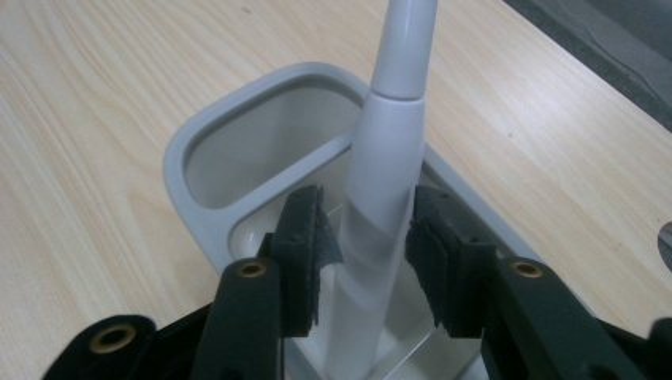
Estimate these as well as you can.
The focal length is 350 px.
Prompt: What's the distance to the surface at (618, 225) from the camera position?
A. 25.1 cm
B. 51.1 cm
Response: A. 25.1 cm

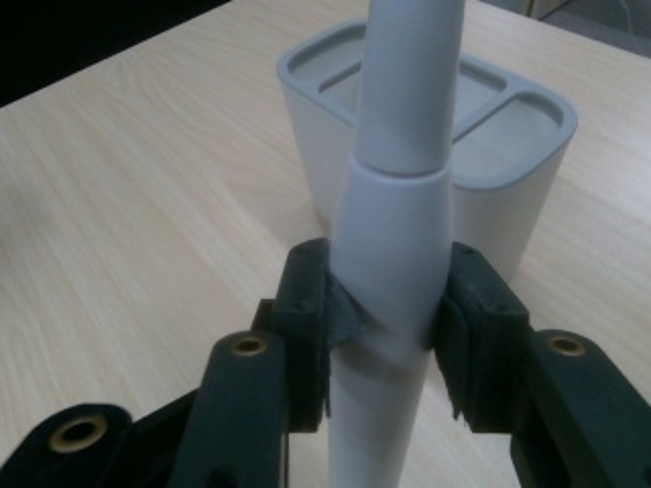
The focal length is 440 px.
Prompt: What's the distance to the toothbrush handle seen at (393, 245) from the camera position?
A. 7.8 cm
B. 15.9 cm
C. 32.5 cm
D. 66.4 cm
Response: A. 7.8 cm

